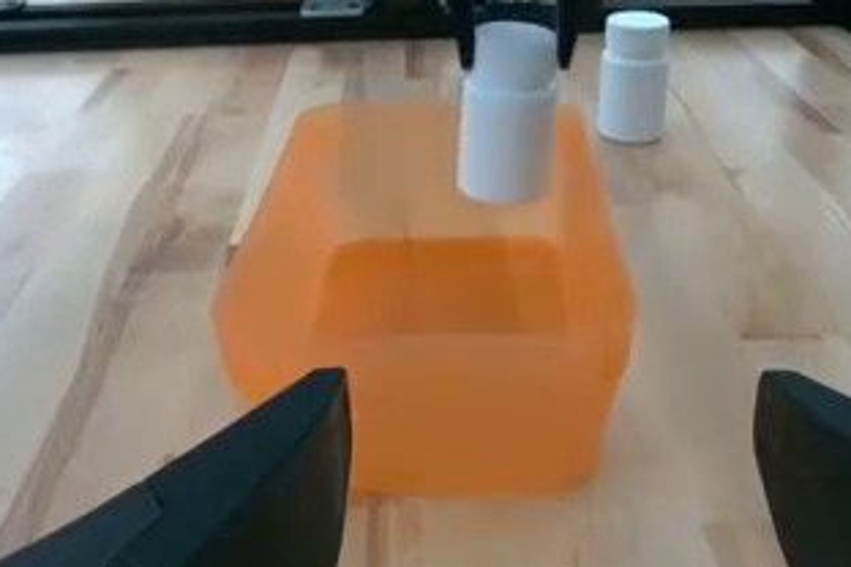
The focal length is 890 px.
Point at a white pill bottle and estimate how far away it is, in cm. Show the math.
Pixel: (511, 110)
Opposite edges: (503, 199), (513, 22)
Size in pixels = sqrt((513 - 503)^2 + (199 - 22)^2) = 177 px
Physical size ≈ 7.4 cm
Distance from the camera = focal length * physical size / size in pixels = 890 * 7.4 / 177 = 37.2 cm
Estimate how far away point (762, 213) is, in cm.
46.8
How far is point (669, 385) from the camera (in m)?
0.344
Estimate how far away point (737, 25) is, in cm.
75.0
